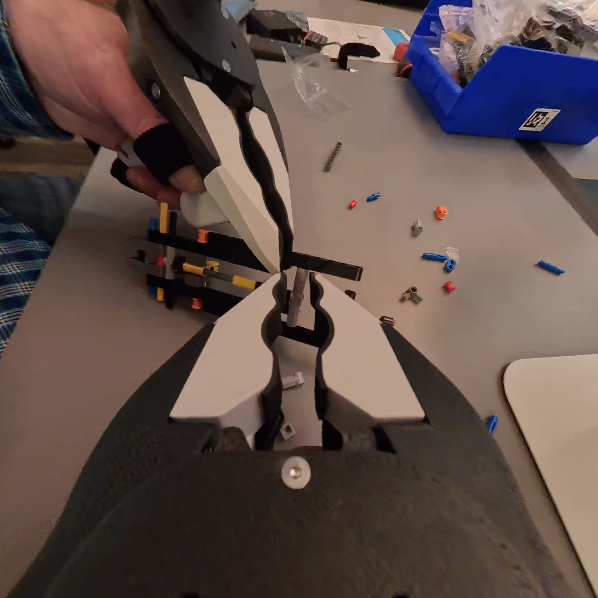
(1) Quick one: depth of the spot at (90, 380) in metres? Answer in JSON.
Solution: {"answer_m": 0.164}
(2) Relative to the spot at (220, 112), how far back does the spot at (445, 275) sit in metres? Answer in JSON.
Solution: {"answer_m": 0.117}
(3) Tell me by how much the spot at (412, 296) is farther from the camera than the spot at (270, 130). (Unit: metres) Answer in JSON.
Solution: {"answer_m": 0.059}
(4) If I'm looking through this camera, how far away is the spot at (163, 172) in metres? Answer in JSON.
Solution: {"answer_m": 0.136}
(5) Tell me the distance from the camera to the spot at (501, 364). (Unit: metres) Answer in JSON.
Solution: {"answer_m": 0.207}
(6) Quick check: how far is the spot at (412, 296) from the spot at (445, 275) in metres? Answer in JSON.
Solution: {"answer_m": 0.052}
